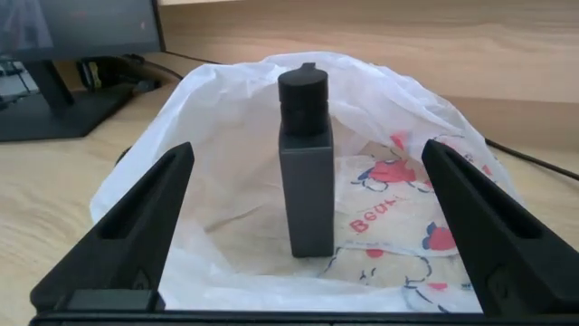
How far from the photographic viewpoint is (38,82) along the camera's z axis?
0.50 m

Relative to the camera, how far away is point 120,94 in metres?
0.55

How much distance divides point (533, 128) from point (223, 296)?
0.42 meters

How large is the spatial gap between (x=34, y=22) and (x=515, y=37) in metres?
0.67

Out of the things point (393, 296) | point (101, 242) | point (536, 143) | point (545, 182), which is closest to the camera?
point (101, 242)

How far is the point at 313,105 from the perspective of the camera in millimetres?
181

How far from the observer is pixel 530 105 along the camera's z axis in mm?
410

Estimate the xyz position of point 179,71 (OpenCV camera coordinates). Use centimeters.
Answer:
(-22.0, -18.4, 59.1)

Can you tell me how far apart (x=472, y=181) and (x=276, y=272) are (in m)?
0.17

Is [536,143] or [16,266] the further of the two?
[536,143]

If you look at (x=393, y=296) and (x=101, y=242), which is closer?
(x=101, y=242)

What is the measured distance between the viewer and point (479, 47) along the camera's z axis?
0.40 metres

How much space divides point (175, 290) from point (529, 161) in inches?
14.43

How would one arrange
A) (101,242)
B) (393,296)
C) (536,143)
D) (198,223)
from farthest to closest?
1. (536,143)
2. (198,223)
3. (393,296)
4. (101,242)

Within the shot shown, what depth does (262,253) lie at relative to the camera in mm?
242

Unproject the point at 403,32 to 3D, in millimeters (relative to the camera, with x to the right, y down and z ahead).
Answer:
(166, -187, 420)

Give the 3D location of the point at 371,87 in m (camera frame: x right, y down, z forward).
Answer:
(0.088, -0.080, 0.314)

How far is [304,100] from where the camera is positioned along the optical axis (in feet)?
0.58

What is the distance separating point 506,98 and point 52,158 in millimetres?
651

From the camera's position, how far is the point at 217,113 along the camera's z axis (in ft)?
0.85

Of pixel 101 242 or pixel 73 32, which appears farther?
pixel 73 32

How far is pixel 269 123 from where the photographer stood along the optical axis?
0.31 m

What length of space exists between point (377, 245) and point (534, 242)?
176mm
